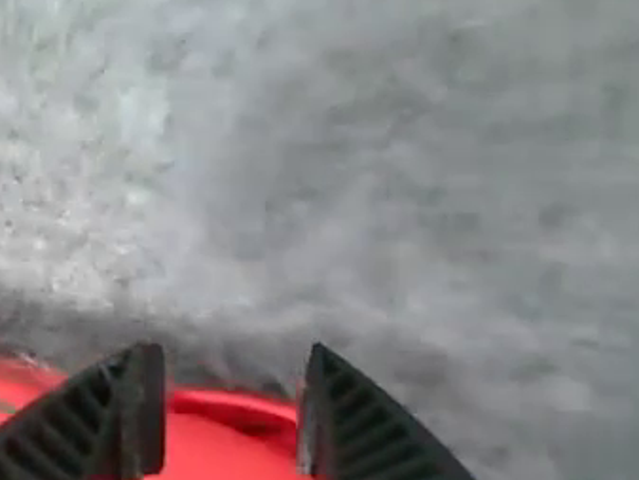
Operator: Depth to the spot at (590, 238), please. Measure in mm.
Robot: Around 152 millimetres.
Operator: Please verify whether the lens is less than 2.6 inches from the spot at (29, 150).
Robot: no
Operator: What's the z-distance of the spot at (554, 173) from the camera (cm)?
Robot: Around 14.8 centimetres.
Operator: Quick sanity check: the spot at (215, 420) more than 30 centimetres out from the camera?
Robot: no
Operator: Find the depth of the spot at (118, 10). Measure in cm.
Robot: It's 13.1 centimetres away.
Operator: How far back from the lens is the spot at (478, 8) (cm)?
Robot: It's about 13.8 centimetres away.
